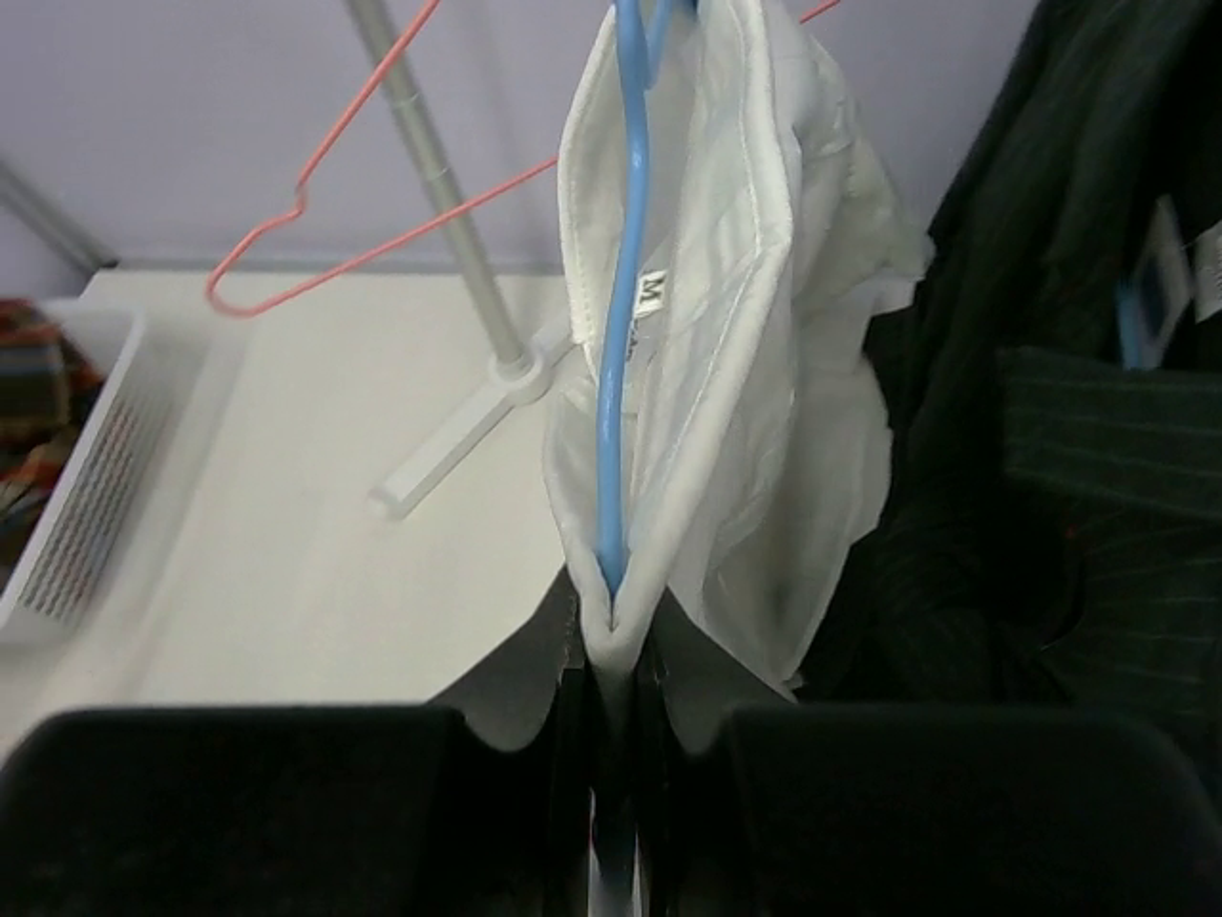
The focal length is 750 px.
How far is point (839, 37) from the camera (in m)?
0.541
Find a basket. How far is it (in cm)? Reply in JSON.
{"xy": [58, 574], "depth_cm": 62.3}
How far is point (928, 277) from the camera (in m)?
0.534
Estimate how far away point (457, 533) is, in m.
0.657
